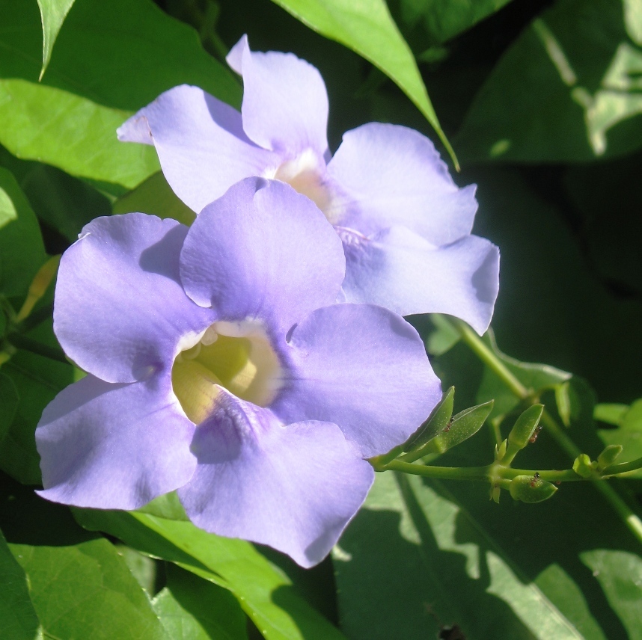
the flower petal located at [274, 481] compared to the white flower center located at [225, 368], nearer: flower petal
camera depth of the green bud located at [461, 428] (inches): 8.2
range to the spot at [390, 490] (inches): 10.6
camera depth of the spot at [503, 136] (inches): 12.6
